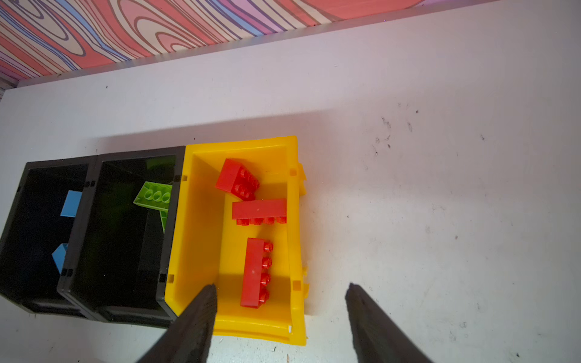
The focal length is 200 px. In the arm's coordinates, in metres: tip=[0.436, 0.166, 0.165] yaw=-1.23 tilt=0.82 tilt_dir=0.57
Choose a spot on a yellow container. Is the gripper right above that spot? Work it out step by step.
Yellow container: pixel (201, 220)
Going straight down, the gripper lands at: (298, 278)
Error right in the image ~ -0.106 m
Error up in the image ~ 0.050 m
Image right, in the arm's axes = (cos(yaw), sin(yaw)) = (cos(-1.23), sin(-1.23)) = (0.334, -0.942)
Image up, in the arm's axes = (-sin(yaw), cos(yaw)) = (0.942, 0.334)
Move = error right * image right + error up * image up = -0.106 * (0.334, -0.942) + 0.050 * (0.942, 0.334) = (0.012, 0.117) m
New position = tip + move = (0.436, 0.166) + (0.012, 0.117) = (0.448, 0.283) m
Distance to move = sqrt(0.012**2 + 0.117**2) = 0.118 m
Lined up (within 0.02 m)? 0.118 >= 0.02, so no
